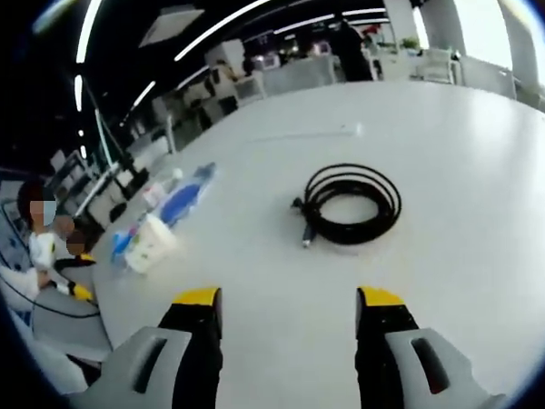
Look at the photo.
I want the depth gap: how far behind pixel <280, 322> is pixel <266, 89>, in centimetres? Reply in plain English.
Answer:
Seen from the camera, pixel <266, 89> lies further off than pixel <280, 322> by about 89.4cm.
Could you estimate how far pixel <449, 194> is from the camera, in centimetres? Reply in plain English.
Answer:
From where the picture was taken, pixel <449, 194> is about 16.6cm away.
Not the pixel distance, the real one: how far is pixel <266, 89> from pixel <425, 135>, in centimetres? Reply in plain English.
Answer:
Measured in 3D, the distance from pixel <266, 89> to pixel <425, 135> is 103.3cm.
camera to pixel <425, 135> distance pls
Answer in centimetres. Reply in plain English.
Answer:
The camera sees pixel <425, 135> at a depth of 26.1cm.
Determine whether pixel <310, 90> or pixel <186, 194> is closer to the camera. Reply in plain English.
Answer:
Between pixel <186, 194> and pixel <310, 90>, the nearer to the camera turns out to be pixel <186, 194>.
